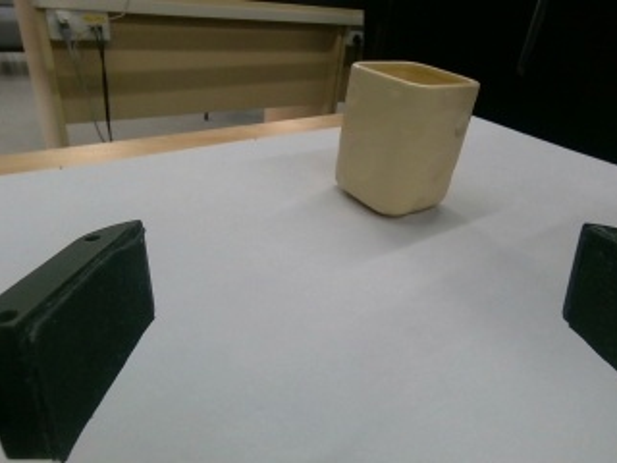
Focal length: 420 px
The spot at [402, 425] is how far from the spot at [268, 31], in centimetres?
~171.9 cm
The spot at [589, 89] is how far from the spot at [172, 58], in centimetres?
~130.1 cm
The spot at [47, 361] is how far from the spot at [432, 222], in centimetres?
~33.1 cm
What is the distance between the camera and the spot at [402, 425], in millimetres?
Approximately 191 mm.
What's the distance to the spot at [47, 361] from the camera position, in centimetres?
The spot at [47, 361] sits about 6.1 cm away.
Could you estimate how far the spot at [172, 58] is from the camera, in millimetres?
Around 1512 mm.
